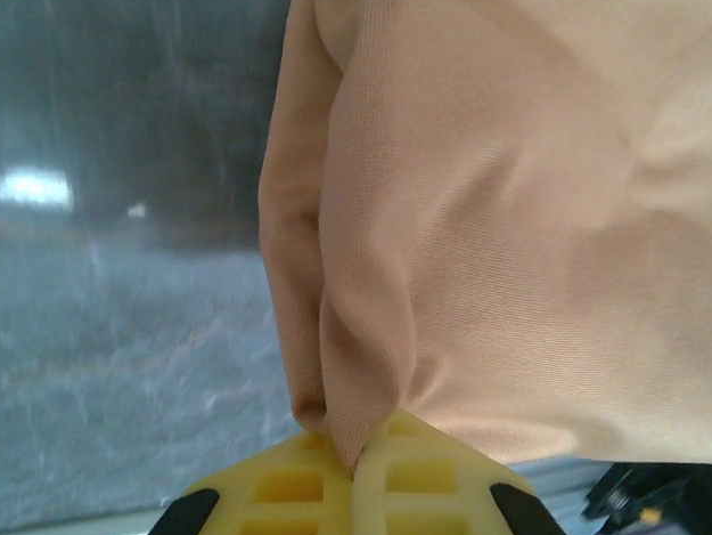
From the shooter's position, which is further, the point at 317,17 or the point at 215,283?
the point at 215,283

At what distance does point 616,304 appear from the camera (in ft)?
0.498

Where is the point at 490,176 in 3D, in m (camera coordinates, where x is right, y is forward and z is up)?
(0.035, 0.116, 0.024)

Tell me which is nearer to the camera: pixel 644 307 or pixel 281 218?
pixel 281 218

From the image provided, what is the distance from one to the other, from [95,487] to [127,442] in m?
0.024

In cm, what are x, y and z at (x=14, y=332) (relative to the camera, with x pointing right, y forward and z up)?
(-8.4, 10.8, -1.6)

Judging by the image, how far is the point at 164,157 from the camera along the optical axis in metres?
0.099

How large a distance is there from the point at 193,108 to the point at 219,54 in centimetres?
1.3

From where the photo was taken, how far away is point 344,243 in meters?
0.086

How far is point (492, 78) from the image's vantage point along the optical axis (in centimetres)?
10.7

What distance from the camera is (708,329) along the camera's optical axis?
163 mm

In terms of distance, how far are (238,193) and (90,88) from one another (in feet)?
0.121

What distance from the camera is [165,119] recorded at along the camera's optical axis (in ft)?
0.310

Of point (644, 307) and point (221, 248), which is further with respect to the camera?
point (644, 307)

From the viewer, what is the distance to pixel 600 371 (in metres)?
0.151

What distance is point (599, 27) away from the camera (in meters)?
0.116

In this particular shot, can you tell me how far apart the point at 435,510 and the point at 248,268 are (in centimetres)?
8.2

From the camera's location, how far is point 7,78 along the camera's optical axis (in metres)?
0.081

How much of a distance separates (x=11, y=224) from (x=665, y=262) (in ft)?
0.641

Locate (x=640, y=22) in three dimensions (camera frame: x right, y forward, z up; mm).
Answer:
(76, 119, 65)

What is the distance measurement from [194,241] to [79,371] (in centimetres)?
5.1

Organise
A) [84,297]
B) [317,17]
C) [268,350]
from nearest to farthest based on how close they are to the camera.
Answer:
[317,17], [84,297], [268,350]

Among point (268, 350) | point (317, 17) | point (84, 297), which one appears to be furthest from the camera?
point (268, 350)
